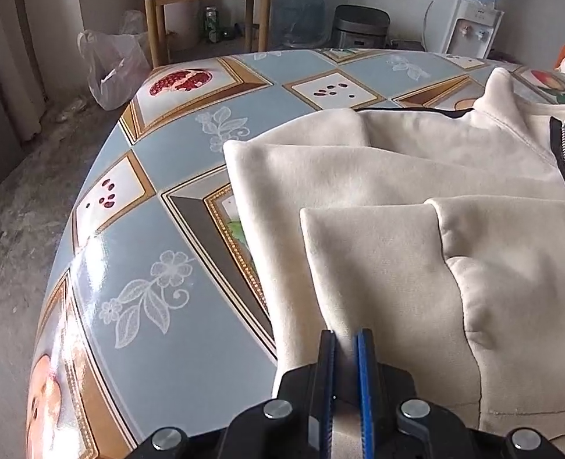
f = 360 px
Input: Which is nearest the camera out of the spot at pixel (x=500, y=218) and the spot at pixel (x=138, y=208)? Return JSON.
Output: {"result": "spot at pixel (x=500, y=218)"}
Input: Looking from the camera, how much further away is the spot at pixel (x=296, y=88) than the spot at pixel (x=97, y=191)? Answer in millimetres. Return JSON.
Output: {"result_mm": 66}
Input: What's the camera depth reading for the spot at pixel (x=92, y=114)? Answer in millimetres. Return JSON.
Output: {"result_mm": 1133}
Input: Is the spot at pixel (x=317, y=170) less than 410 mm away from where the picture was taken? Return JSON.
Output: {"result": true}
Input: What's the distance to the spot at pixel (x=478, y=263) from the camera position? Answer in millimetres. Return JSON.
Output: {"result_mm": 146}
